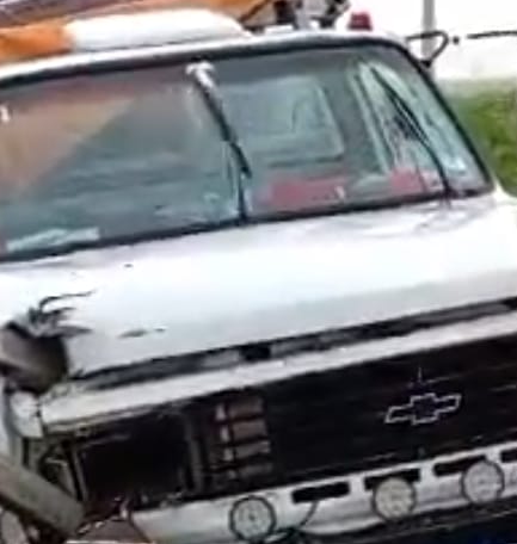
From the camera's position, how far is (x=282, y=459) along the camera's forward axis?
578cm

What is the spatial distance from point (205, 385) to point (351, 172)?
1745 millimetres

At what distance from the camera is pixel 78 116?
727cm

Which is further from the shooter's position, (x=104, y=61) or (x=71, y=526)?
(x=104, y=61)

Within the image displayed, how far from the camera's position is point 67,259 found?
6.72 m

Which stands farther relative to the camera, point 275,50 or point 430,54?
point 430,54

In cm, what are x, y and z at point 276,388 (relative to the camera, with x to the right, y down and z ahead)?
(5, 30, 577)

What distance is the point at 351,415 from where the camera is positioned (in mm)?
5830

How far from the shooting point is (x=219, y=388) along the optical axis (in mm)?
5720

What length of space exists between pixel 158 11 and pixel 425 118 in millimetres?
1457

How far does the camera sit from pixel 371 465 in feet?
19.2

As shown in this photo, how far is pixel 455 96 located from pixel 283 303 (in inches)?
133

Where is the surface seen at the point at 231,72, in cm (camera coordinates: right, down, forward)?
(-9, -67, 746)

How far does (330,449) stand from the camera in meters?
5.82

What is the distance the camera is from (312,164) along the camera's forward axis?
7.25m

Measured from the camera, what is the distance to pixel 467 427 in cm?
593

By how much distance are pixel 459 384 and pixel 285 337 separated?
1.63ft

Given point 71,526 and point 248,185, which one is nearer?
point 71,526

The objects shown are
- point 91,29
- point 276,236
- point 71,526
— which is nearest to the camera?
point 71,526

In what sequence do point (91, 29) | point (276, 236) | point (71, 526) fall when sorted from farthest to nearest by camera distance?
point (91, 29)
point (276, 236)
point (71, 526)

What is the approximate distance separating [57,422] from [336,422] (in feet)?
2.41

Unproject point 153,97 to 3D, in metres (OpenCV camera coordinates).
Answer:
(-0.34, -0.57, 7.33)

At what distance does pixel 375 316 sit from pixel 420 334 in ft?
0.43
